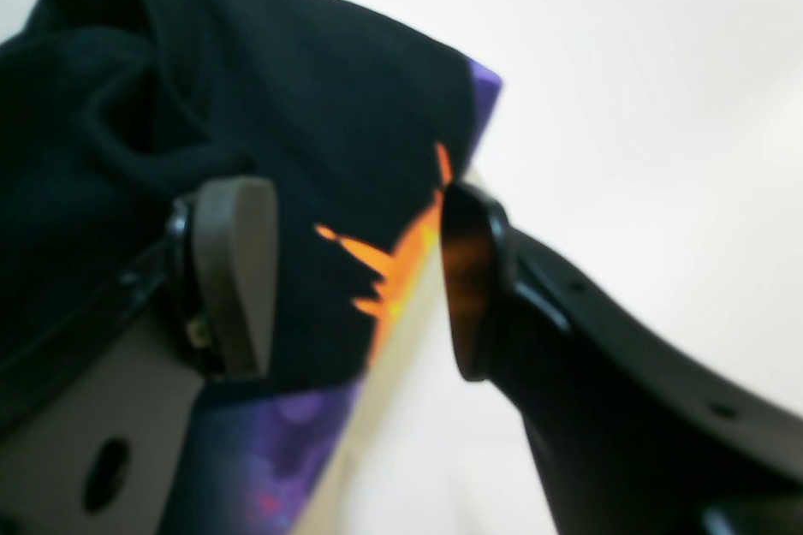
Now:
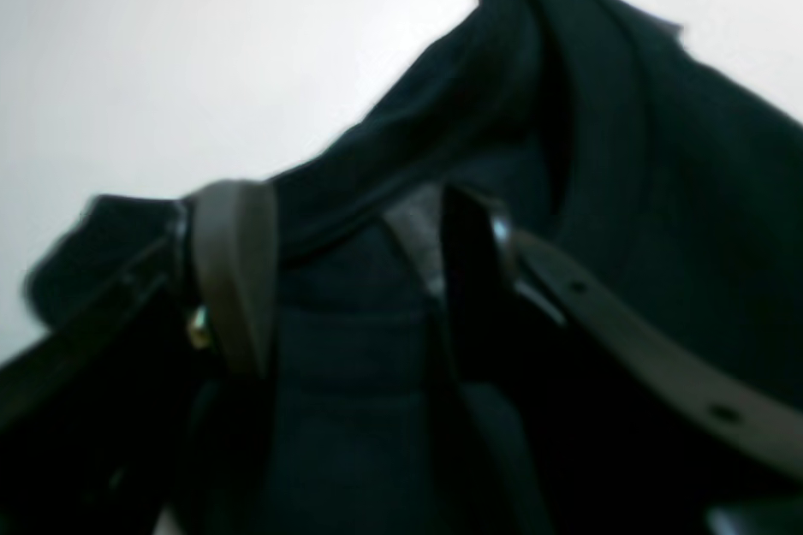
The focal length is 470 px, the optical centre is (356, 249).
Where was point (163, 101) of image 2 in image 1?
out of view
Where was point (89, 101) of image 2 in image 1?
out of view
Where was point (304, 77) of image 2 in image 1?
out of view
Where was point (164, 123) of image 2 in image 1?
out of view
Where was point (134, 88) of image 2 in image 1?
out of view
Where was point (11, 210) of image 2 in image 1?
out of view
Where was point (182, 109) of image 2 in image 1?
out of view
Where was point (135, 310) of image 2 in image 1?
on the gripper
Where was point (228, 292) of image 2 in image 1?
on the gripper
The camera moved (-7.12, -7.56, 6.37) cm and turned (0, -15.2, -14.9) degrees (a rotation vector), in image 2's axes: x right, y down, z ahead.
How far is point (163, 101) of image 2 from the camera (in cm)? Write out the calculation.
In image 1: out of view, so can't triangulate
Depth ≈ 20.5 cm
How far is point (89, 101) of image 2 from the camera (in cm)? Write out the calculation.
In image 1: out of view, so can't triangulate
Depth ≈ 20.9 cm
